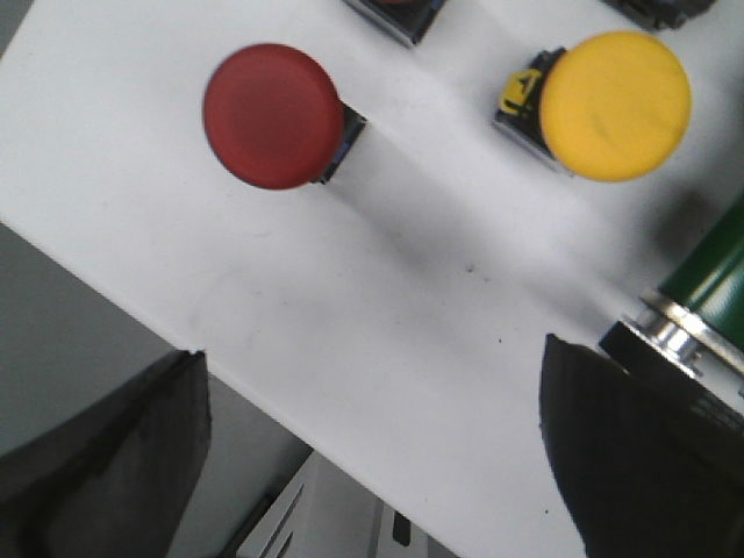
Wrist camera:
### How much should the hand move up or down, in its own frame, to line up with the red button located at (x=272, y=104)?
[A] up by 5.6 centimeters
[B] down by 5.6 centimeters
[A]

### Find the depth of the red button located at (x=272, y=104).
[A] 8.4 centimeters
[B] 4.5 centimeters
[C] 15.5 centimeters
[C]

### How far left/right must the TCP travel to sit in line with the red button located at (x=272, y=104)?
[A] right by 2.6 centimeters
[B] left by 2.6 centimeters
[B]

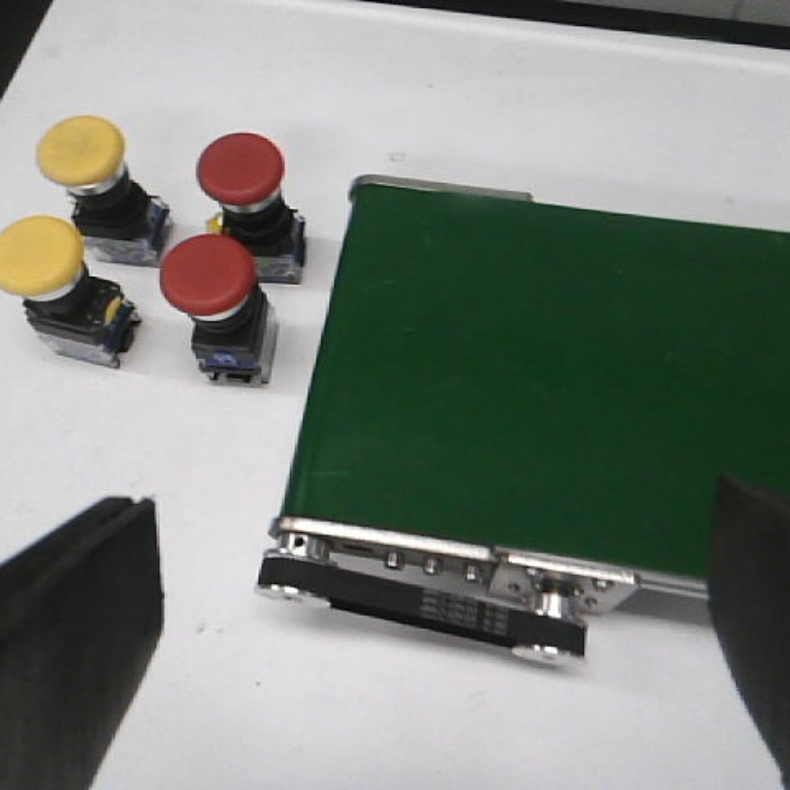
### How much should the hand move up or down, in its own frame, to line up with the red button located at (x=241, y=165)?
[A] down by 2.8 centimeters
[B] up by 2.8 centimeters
[B]

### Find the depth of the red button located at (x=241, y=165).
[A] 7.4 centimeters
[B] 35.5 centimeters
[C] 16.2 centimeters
[B]

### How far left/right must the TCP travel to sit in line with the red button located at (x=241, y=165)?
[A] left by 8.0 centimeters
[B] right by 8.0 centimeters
[A]

